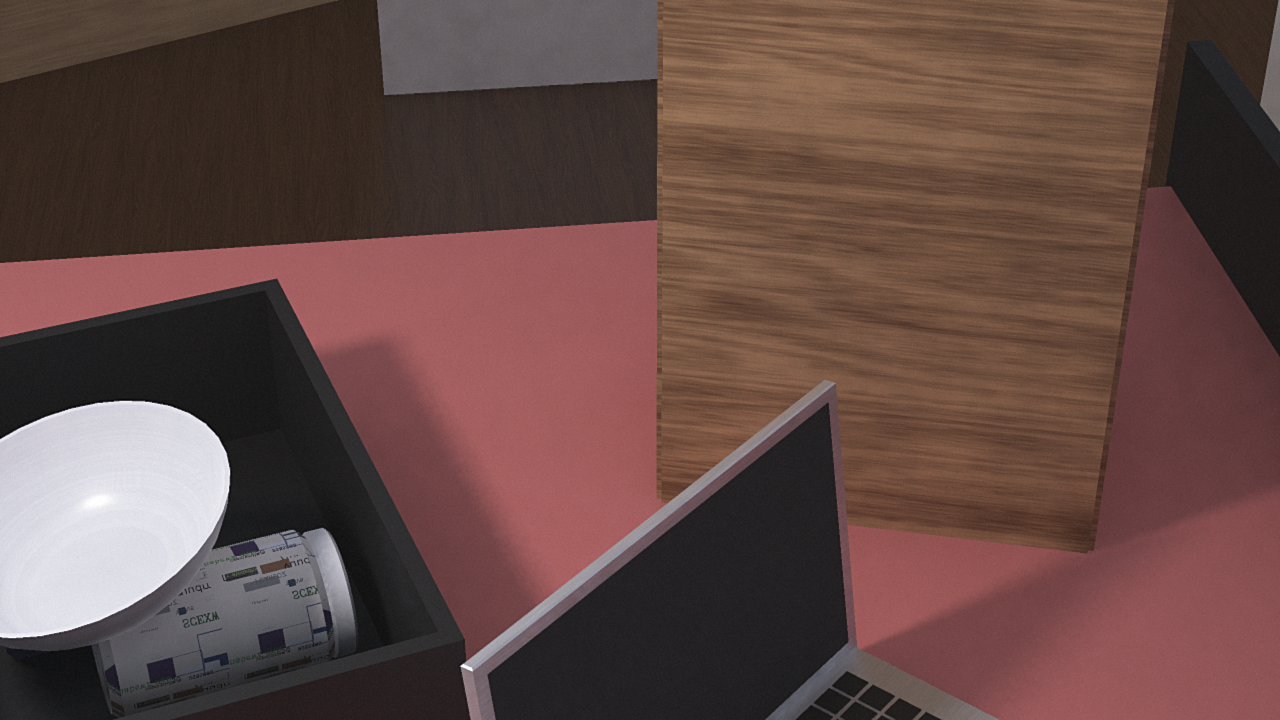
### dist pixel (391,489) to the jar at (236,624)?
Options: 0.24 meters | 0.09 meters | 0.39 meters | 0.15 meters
0.24 meters

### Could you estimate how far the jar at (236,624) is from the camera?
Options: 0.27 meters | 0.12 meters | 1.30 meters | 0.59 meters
1.30 meters

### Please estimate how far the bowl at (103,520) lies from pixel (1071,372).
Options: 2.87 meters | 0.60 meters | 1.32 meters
0.60 meters

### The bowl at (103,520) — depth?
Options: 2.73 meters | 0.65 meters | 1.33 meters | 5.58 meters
1.33 meters

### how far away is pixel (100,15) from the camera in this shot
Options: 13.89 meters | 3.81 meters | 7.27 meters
3.81 meters

